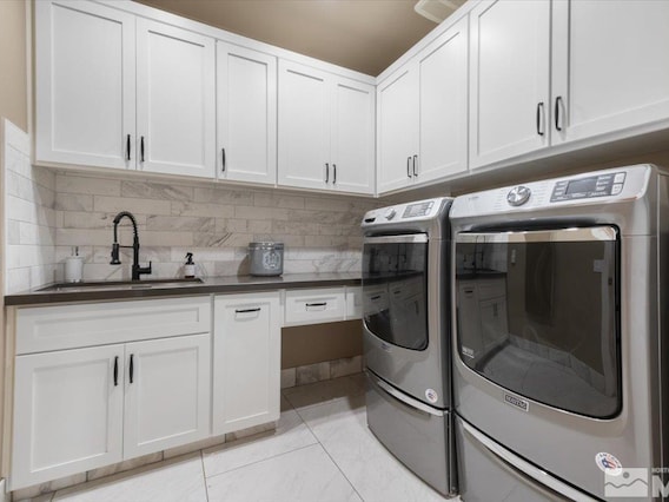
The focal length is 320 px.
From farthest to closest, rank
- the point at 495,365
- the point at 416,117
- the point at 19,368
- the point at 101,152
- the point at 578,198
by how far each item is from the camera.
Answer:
the point at 416,117
the point at 101,152
the point at 19,368
the point at 495,365
the point at 578,198

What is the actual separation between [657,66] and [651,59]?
36 mm

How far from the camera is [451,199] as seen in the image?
4.79 ft

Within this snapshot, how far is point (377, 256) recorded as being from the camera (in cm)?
185

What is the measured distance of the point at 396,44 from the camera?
259 cm

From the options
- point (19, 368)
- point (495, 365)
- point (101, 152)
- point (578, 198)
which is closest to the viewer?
point (578, 198)

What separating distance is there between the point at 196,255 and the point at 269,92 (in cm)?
124

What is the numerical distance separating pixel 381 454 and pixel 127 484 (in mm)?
1253

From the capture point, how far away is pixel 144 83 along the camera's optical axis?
188 centimetres

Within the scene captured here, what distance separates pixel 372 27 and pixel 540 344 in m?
2.45

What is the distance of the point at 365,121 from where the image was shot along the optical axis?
2.56 m

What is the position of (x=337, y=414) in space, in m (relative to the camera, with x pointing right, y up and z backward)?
(0.03, -1.12, -2.21)

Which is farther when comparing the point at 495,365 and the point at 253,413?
the point at 253,413

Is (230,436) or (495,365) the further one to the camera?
(230,436)

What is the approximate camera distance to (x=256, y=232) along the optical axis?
2.55 meters

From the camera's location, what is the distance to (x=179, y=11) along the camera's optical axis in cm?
224

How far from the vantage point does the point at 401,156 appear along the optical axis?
233cm

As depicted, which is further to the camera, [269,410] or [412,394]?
[269,410]

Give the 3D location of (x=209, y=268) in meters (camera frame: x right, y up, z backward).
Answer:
(-0.91, -0.12, -2.39)

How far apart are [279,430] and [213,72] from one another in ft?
7.45

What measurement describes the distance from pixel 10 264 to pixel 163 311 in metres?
0.64

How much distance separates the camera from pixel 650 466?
0.80 m

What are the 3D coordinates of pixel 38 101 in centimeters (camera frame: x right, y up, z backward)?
(-147, 74, -168)
